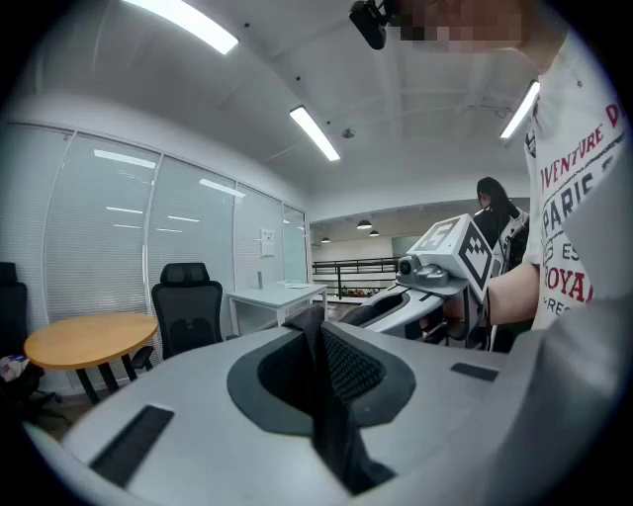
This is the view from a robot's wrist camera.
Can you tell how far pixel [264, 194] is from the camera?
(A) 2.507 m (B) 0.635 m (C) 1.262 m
(A) 2.507 m
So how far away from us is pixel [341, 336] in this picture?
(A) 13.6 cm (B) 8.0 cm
(B) 8.0 cm
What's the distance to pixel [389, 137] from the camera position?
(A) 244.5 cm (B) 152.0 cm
(A) 244.5 cm
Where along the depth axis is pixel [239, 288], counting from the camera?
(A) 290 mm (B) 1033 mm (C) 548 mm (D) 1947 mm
(D) 1947 mm
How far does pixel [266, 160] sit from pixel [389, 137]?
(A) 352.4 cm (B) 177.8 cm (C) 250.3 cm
(C) 250.3 cm
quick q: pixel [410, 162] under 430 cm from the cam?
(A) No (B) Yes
(B) Yes
